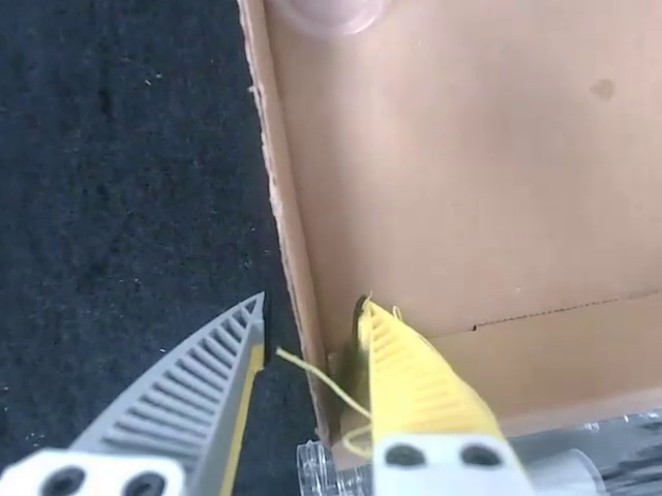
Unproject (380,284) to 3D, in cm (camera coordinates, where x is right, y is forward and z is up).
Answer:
(1.9, 14.4, -1.3)

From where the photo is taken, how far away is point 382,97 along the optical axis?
150 mm

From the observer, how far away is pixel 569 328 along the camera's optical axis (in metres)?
0.142

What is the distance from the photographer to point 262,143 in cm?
14.7

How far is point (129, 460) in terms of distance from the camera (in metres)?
0.073

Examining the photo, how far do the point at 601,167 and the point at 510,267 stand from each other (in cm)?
4.7

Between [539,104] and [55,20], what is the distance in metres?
0.154

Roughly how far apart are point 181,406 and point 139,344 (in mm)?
70

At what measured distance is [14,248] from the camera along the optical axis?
147 mm

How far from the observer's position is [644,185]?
0.517 feet

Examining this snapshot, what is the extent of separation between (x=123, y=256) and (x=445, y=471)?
4.50 inches

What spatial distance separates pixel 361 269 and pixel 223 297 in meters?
0.045

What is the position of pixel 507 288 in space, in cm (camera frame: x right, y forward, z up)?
(5.9, 14.7, -1.4)

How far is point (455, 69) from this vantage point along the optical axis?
0.150m

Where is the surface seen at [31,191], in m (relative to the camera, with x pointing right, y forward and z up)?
(-0.089, 0.145, 0.016)

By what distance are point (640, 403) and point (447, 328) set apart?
0.052 meters

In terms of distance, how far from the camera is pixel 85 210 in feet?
0.480

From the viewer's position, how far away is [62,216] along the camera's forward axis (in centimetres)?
14.6
